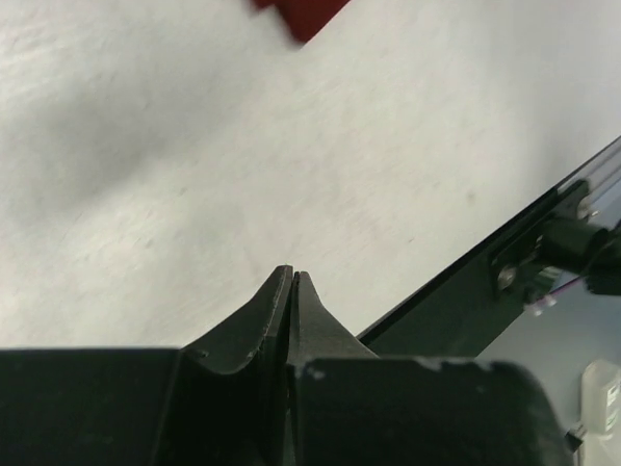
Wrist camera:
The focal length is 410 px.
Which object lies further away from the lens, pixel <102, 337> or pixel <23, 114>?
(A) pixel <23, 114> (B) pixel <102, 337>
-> (B)
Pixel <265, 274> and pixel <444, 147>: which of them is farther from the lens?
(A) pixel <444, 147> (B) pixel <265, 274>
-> (A)
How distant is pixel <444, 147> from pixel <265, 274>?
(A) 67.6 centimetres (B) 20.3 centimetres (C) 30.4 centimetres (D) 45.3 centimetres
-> (B)
